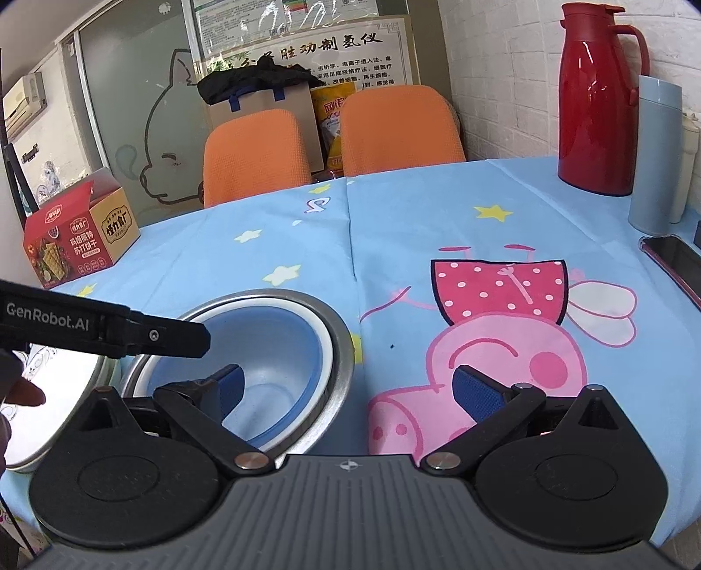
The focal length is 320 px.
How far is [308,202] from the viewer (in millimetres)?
476

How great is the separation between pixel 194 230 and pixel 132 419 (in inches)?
18.94

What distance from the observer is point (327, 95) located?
3.833ft

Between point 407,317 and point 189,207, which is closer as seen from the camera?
point 407,317

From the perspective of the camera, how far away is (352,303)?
259mm

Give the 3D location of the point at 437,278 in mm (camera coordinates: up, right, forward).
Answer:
(6, 72, 266)

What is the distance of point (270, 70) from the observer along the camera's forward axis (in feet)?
3.449

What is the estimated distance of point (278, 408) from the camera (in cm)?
18.6

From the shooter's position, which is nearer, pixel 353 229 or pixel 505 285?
pixel 505 285

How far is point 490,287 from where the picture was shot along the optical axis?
243 mm

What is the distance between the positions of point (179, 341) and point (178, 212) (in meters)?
1.685

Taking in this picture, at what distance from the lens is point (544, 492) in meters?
0.042

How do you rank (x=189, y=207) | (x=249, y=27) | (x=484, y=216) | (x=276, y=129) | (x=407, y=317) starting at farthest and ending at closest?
(x=189, y=207) → (x=249, y=27) → (x=276, y=129) → (x=484, y=216) → (x=407, y=317)

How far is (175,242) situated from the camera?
1.501 feet

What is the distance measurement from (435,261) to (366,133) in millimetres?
749

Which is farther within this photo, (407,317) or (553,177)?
(553,177)

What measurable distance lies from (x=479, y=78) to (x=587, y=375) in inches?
42.63

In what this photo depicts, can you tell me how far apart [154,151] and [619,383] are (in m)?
1.835

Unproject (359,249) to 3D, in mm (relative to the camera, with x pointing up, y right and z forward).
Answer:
(37, 9, 329)

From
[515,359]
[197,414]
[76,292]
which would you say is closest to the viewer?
[197,414]

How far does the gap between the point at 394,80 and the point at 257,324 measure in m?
1.363

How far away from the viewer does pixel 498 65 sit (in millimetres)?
716

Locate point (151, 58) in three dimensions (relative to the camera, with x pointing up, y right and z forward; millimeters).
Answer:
(1097, -959, 1071)
